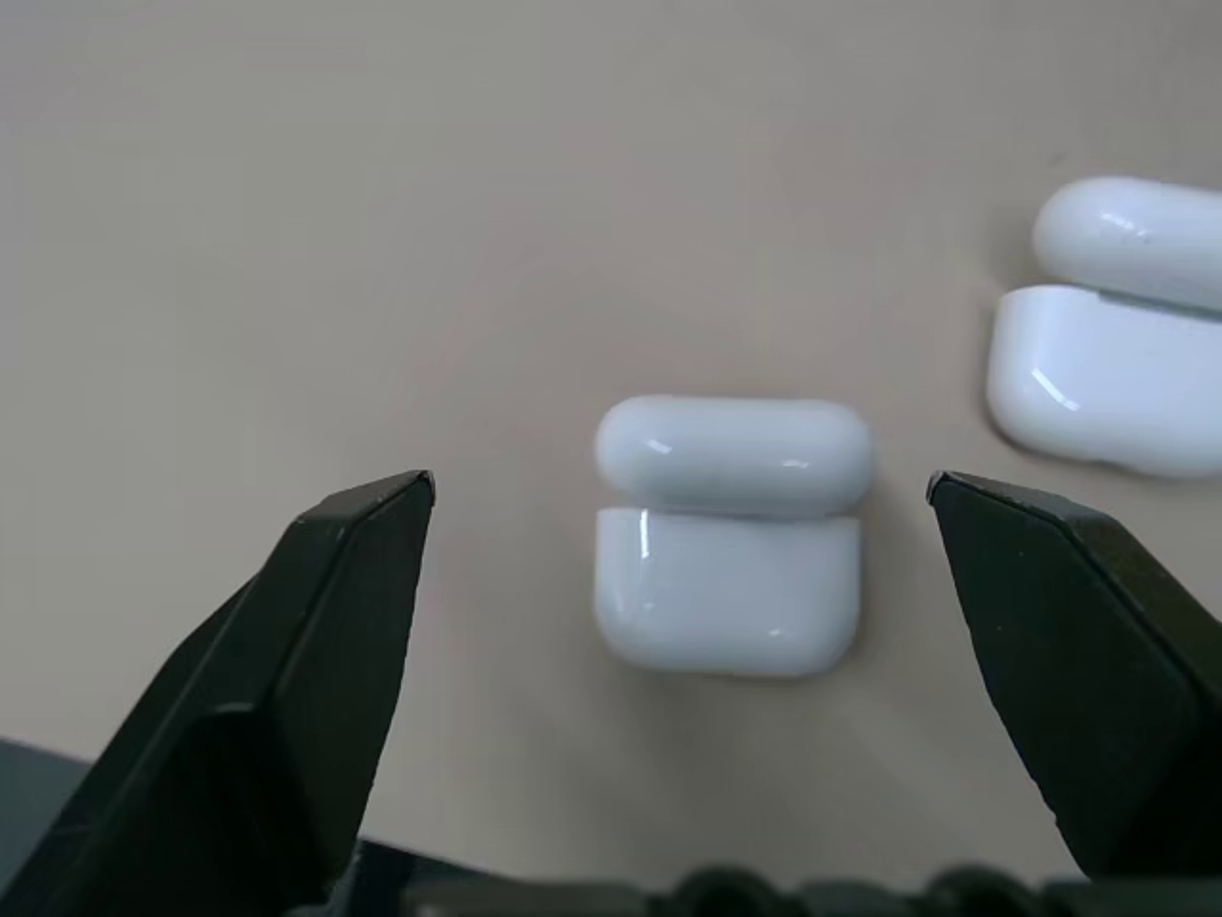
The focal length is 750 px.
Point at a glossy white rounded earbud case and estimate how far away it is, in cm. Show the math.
Position in the image: (722, 577)
Opposite edges: (727, 672), (737, 399)
Span in the image = sqrt((737 - 727)^2 + (672 - 399)^2) = 273 px
Real span ≈ 4.5 cm
Distance from the camera = focal length * real span / span in the image = 750 * 4.5 / 273 = 12.4 cm
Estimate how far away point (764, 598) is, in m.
0.124
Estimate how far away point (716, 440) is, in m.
0.121
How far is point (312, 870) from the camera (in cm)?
6.5
